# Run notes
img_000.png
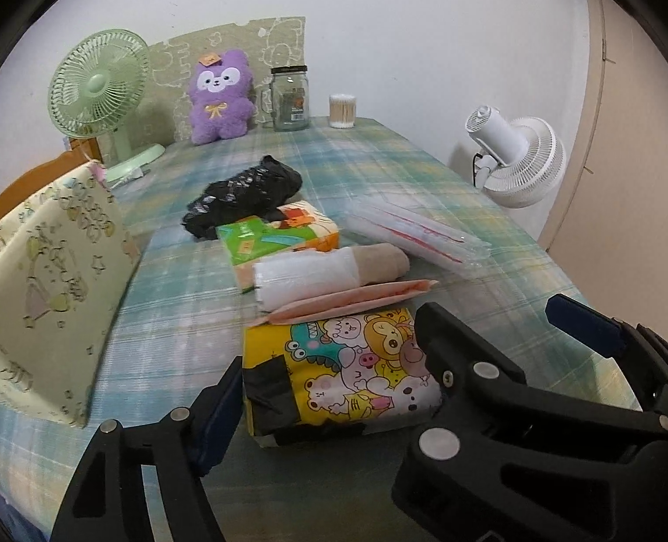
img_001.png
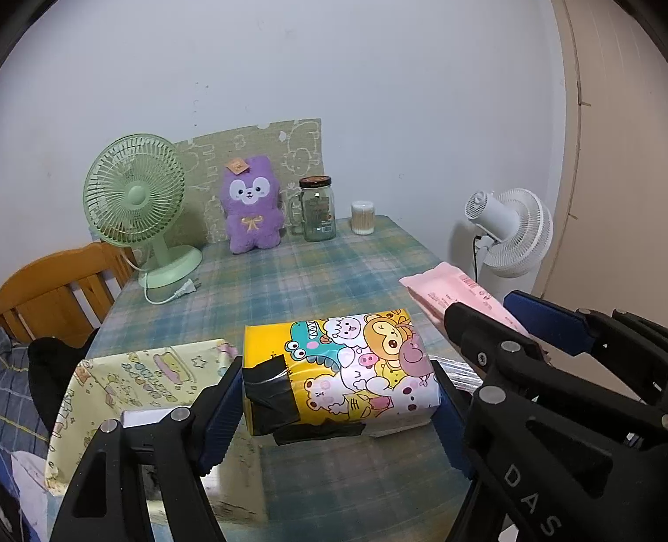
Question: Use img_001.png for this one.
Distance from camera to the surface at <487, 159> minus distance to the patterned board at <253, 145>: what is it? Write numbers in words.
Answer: eighteen centimetres

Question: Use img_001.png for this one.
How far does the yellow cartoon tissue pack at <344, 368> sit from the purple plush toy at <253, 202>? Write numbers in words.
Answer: fifty-two centimetres

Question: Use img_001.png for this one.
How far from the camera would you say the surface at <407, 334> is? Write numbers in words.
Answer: eleven centimetres

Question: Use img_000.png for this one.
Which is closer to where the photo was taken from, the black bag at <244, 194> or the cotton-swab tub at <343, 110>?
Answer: the black bag

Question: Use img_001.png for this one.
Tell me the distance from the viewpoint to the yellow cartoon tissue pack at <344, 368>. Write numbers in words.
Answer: ten centimetres

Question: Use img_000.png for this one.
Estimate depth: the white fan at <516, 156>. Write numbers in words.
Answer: fifty-two centimetres

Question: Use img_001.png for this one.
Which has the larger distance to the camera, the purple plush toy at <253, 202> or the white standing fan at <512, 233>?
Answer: the white standing fan

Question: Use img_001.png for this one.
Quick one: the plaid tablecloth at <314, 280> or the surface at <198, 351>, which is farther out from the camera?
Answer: the plaid tablecloth at <314, 280>

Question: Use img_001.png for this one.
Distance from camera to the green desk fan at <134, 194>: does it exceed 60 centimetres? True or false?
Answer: false

